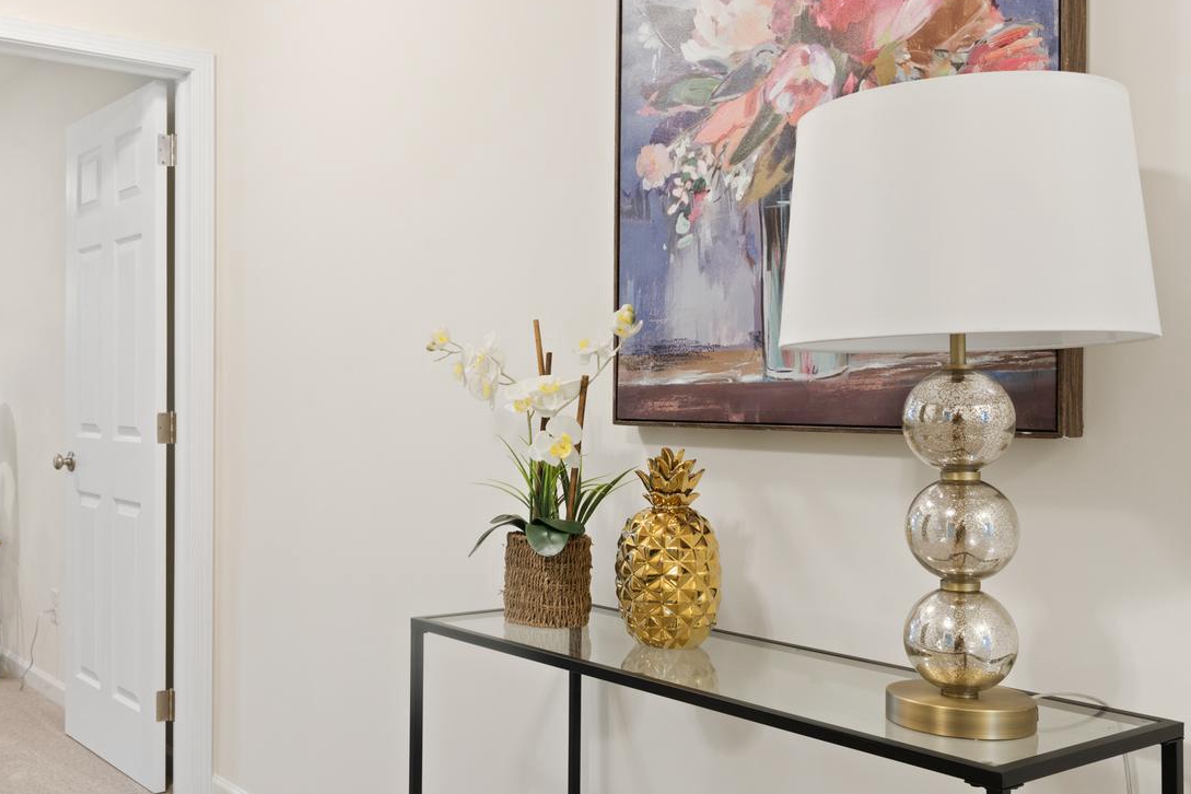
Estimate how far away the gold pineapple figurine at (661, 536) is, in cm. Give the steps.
Endpoints: (667, 448), (667, 649)
True span ≈ 28.8 cm
Span in pixels = 649 − 448 = 201 px
Focal length ≈ 1180 px
Distance = focal length × true span ÷ span in pixels = 1180 × 28.8 ÷ 201 = 169.1 cm
